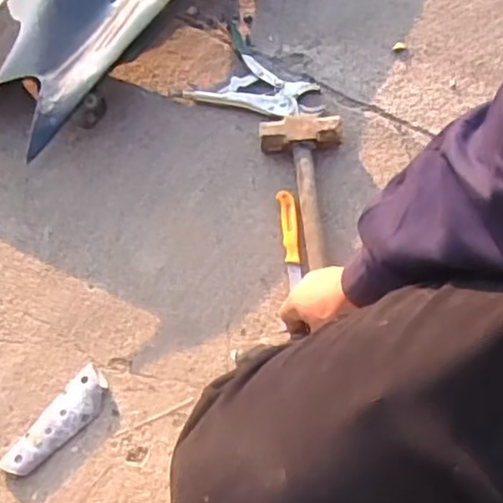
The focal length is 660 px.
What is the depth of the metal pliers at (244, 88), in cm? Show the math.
Opposite edges: (230, 26), (319, 93)
True size across the line of sight ~ 15.8 cm
Apparent size = sqrt((319 - 230)**2 + (93 - 26)**2) = 111 px
Distance = focal length * true size / apparent size = 660 * 15.8 / 111 = 93.9 cm
